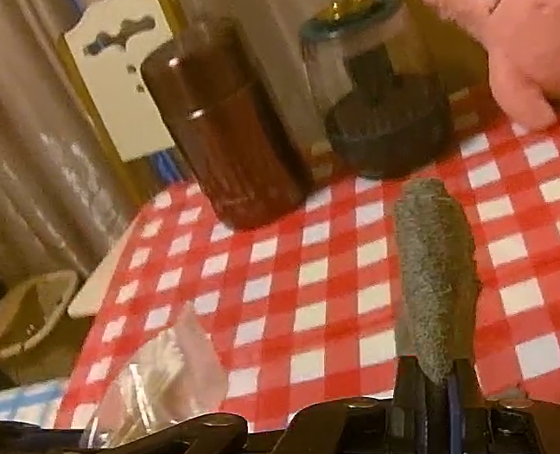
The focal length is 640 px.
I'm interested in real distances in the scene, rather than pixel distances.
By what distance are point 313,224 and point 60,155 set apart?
143.1 centimetres

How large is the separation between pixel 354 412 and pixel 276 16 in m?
1.530

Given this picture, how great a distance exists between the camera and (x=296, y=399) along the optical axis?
1.464 feet

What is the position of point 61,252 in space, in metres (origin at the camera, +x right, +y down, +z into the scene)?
(-0.720, 0.082, 2.039)

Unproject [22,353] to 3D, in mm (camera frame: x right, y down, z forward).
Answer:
(-783, 368, 1811)

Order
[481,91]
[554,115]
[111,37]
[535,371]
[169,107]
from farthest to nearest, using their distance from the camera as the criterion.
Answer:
[111,37]
[481,91]
[169,107]
[554,115]
[535,371]

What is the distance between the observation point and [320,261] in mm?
563

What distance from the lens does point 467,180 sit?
0.549m

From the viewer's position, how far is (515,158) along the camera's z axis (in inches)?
21.25

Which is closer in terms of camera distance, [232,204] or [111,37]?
[232,204]

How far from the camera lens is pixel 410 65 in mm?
565

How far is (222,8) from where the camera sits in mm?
1492

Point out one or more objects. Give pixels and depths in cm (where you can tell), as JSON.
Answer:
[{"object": "pink plush toy", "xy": [539, 11], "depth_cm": 49.9}, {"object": "gray cloth", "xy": [435, 279]}]

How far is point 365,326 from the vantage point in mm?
471

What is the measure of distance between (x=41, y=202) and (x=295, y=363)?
1676 millimetres

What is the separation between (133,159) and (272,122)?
45.20 inches

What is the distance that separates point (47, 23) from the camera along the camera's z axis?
152.9cm

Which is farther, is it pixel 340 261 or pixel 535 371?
pixel 340 261
